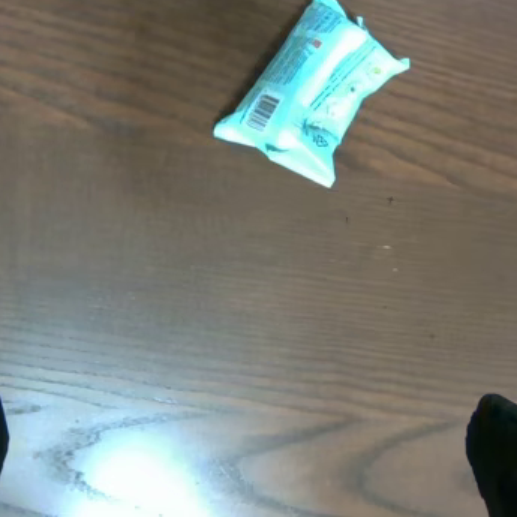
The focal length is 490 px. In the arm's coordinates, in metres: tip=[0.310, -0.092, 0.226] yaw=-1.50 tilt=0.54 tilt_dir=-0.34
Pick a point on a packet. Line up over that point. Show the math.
Packet: at (331, 65)
Spot straight below the gripper: (149, 309)
Gap right in the image ≈ 0.112 m
Gap up in the image ≈ 0.163 m
Image right, in the arm's axes = (cos(yaw), sin(yaw)) = (cos(-1.50), sin(-1.50)) = (0.071, -0.997)
Image up, in the arm's axes = (-sin(yaw), cos(yaw)) = (0.997, 0.071)
Move = gap right · image right + gap up · image up = 0.112 · (0.071, -0.997) + 0.163 · (0.997, 0.071) = (0.170, -0.100) m
New position = tip + move = (0.310, -0.092) + (0.170, -0.100) = (0.480, -0.192) m
Distance to move = √(0.170² + (-0.100)²) = 0.197 m
Lined up already (within 0.02 m)? 0.197 ≥ 0.02, so no
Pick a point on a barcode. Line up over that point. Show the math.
Barcode: at (268, 102)
Spot straight below the gripper: (149, 309)
Gap right in the image ≈ 0.070 m
Gap up in the image ≈ 0.133 m
Image right, in the arm's axes = (cos(yaw), sin(yaw)) = (cos(-1.50), sin(-1.50)) = (0.071, -0.997)
Image up, in the arm's axes = (-sin(yaw), cos(yaw)) = (0.997, 0.071)
Move = gap right · image right + gap up · image up = 0.070 · (0.071, -0.997) + 0.133 · (0.997, 0.071) = (0.138, -0.060) m
New position = tip + move = (0.310, -0.092) + (0.138, -0.060) = (0.448, -0.152) m
Distance to move = √(0.138² + (-0.060)²) = 0.150 m
Lined up already (within 0.02 m)? 0.150 ≥ 0.02, so no
